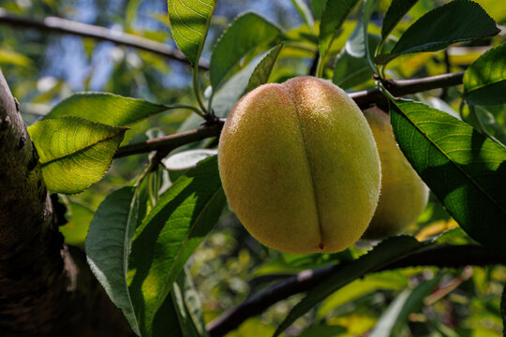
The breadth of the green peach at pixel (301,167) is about 64 millimeters.
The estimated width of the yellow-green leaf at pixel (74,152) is 29 millimeters.
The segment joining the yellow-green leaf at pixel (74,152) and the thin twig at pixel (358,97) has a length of 118 millimeters.
